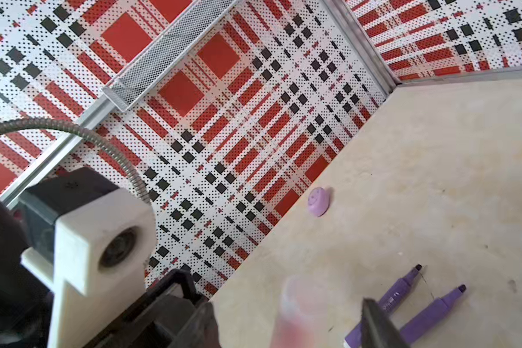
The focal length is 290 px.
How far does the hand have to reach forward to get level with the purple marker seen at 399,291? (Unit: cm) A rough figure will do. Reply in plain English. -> Looks like 17cm.
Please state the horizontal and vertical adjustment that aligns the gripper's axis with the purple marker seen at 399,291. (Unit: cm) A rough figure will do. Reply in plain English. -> Move 13cm right and 19cm down.
